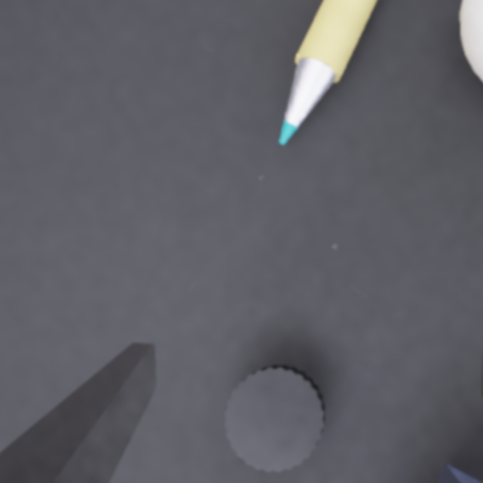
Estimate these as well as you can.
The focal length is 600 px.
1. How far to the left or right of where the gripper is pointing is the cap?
For the cap: 1.2 cm to the left.
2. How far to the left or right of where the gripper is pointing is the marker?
For the marker: 0.7 cm to the right.
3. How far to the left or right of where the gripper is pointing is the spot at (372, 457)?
For the spot at (372, 457): 1.4 cm to the right.
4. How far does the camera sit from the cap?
Roughly 15.5 cm.
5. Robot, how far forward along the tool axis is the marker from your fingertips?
6.8 cm more.
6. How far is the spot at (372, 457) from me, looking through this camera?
16.5 cm or so.
